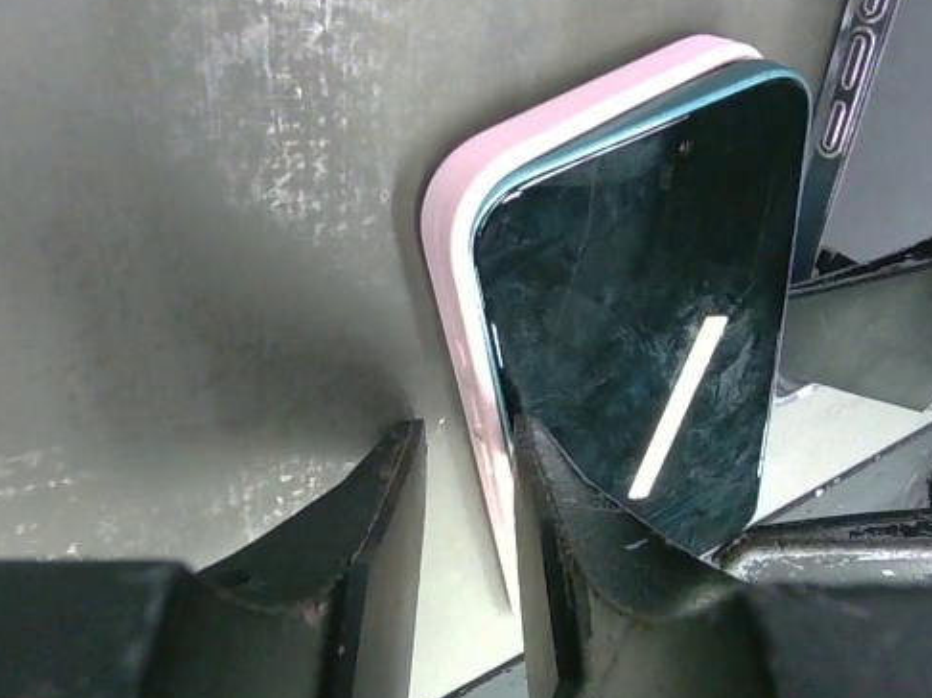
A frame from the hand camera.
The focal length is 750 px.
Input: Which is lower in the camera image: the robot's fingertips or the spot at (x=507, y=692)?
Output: The spot at (x=507, y=692)
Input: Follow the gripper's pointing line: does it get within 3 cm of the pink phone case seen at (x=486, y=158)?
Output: No
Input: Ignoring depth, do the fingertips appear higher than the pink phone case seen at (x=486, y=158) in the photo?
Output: No
